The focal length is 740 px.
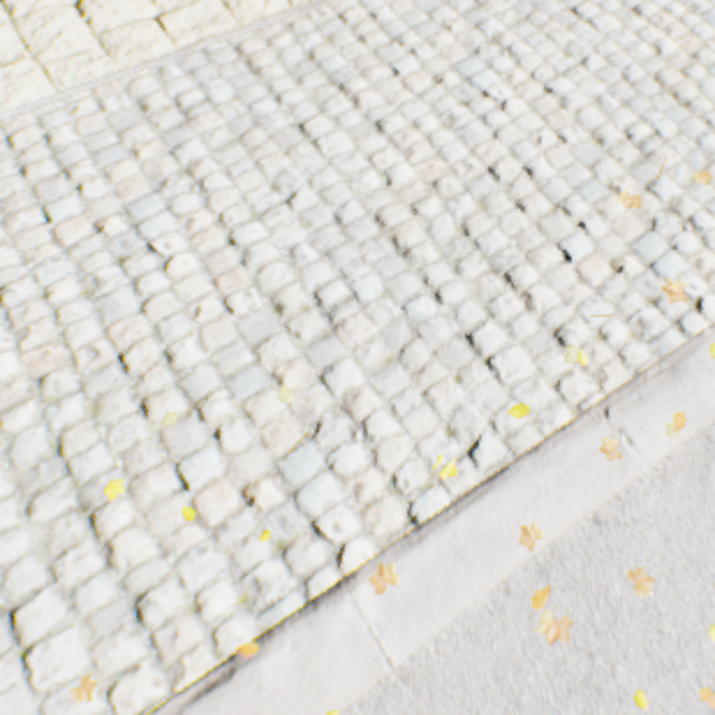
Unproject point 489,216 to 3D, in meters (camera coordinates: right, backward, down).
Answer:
(0.73, -3.90, -0.78)

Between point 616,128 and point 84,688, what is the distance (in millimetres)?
3731

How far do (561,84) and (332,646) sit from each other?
335cm

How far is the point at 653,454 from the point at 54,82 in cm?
399

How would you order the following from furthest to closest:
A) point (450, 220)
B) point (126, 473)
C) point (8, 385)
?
1. point (450, 220)
2. point (8, 385)
3. point (126, 473)

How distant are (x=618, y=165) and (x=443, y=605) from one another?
256 centimetres

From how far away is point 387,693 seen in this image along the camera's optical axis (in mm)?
3003

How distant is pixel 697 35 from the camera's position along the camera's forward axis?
4.50 m

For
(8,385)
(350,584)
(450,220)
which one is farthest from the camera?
(450,220)

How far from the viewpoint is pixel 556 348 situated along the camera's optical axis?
3563mm

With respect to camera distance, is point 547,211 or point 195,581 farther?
point 547,211

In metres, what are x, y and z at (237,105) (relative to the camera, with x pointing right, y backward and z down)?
(-0.70, -4.40, -1.52)

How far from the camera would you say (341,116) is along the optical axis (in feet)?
14.1

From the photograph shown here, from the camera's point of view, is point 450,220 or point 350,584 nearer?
point 350,584

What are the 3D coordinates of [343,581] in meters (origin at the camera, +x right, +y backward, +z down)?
(-0.03, -3.17, 0.87)

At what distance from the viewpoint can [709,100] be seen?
424 centimetres

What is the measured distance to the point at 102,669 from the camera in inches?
122

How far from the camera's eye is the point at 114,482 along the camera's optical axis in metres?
3.37

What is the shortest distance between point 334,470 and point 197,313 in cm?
103

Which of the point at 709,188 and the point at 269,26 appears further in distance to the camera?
the point at 269,26

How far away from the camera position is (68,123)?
440 cm

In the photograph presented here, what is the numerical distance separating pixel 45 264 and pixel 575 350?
104 inches

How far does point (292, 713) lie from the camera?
2998 mm
